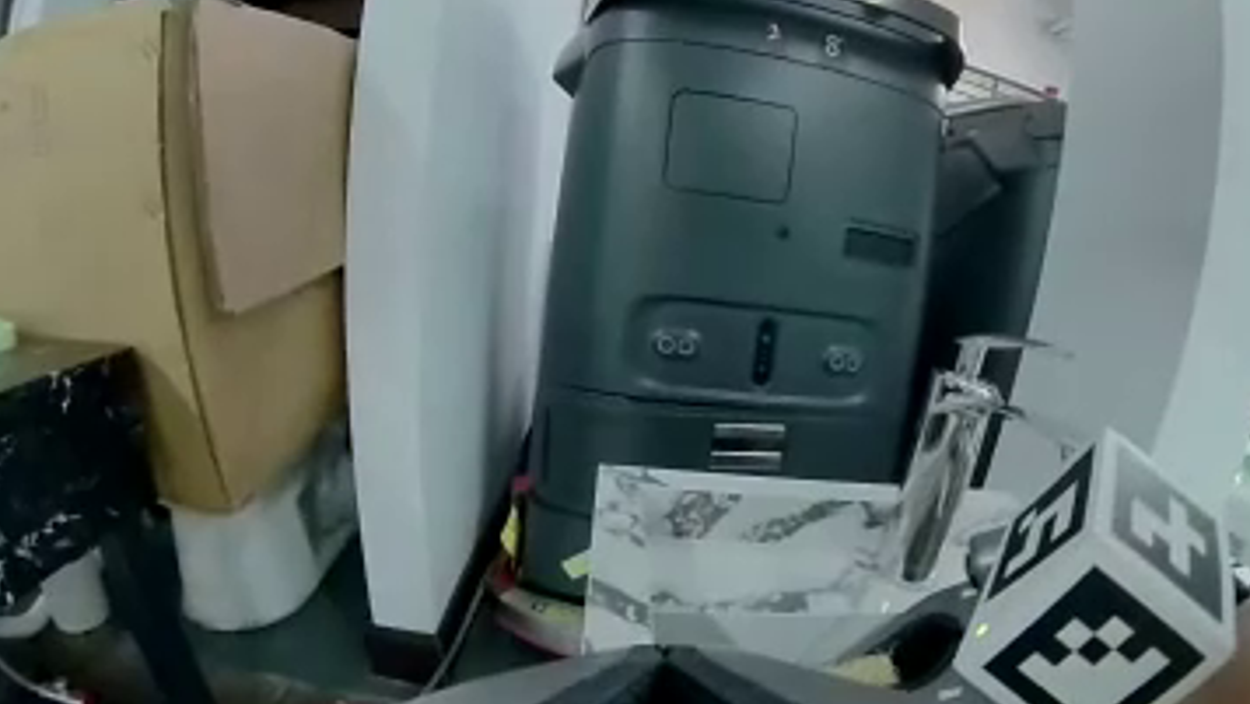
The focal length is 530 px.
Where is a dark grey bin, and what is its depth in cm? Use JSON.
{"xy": [754, 246], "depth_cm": 64.8}
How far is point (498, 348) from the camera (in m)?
0.947
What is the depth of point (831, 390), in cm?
71.9
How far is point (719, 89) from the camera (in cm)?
58.8
